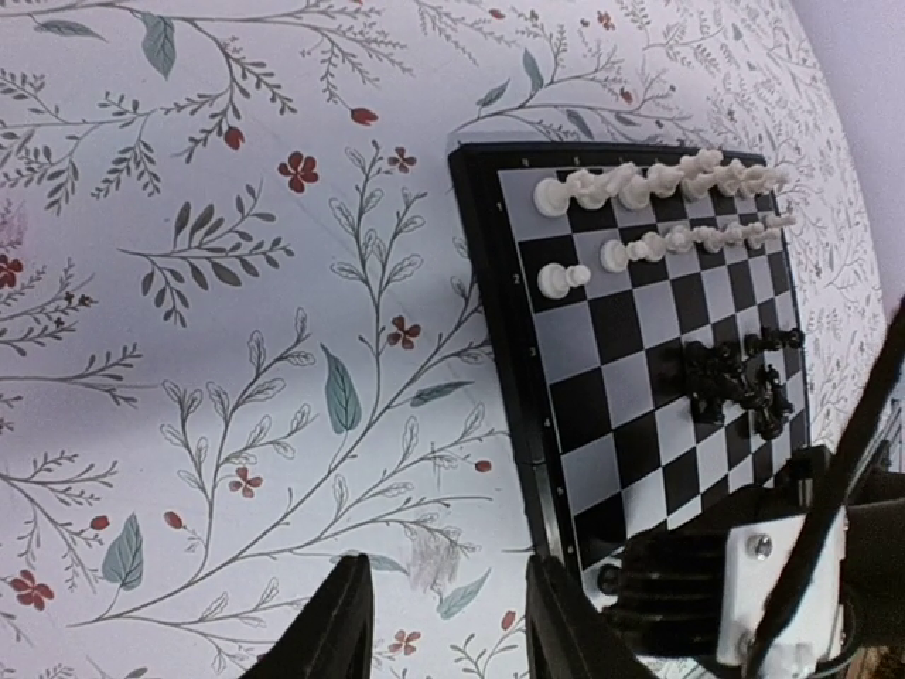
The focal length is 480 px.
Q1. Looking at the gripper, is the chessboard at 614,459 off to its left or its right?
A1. Right.

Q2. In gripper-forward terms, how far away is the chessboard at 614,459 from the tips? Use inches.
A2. ~4.3in.

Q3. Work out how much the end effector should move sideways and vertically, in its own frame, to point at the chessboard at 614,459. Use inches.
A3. Right 3.1in / down 2.5in.

